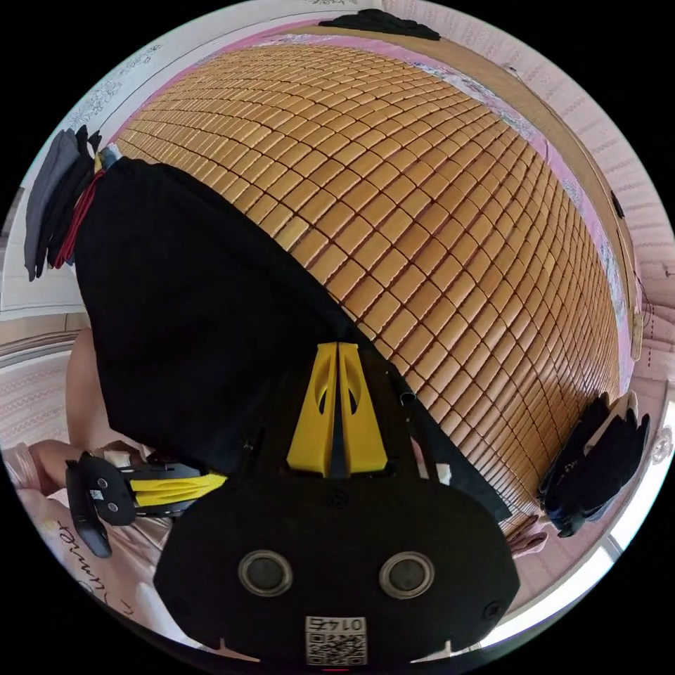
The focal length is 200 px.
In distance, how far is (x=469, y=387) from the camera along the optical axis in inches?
7.45

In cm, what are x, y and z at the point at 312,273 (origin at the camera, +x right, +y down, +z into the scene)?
(-2.6, -6.5, 17.4)

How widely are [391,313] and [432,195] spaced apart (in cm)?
14.3

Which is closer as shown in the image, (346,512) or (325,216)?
(346,512)

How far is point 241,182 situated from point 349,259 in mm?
153

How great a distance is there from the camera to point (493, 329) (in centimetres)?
18.2

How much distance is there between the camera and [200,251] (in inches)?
6.32

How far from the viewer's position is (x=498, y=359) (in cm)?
18.6

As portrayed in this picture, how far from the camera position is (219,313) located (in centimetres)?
16.8

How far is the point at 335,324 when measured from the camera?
17.6 centimetres

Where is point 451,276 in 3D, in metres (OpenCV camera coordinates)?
(0.113, -0.070, 0.176)

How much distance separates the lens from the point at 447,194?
163mm

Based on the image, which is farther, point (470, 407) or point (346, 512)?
point (470, 407)

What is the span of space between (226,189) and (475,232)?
281 millimetres

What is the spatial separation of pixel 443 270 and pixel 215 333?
0.232 meters

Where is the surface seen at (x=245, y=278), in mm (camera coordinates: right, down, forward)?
(-90, -64, 170)

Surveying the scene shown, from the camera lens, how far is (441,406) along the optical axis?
0.624 ft

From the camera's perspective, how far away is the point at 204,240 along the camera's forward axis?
16.0 cm

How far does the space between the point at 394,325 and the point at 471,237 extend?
137 mm

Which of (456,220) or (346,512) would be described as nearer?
(346,512)

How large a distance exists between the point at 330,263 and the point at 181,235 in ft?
0.559
